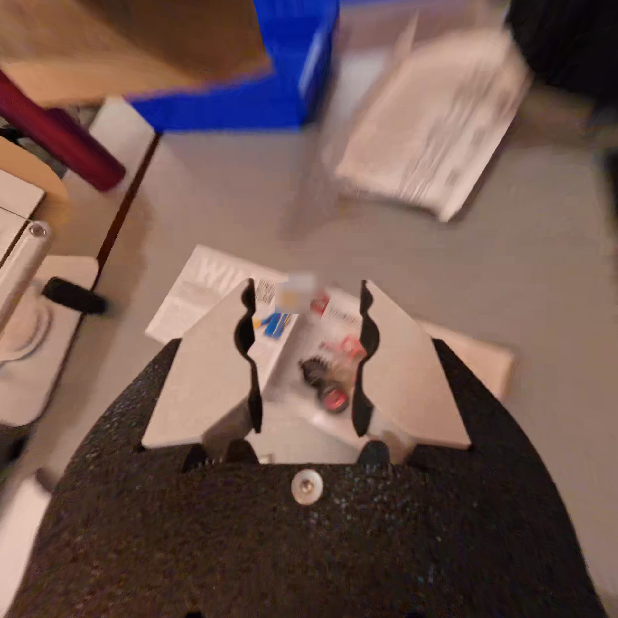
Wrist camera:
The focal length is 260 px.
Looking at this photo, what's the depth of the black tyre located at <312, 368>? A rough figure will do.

25 cm.

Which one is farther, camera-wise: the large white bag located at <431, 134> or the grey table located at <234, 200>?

The grey table.

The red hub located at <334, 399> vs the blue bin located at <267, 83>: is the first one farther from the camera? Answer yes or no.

No.

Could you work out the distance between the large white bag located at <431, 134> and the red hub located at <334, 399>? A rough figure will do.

29 cm.

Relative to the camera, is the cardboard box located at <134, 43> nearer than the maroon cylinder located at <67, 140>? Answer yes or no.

Yes.

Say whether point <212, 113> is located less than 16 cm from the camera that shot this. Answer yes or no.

No.

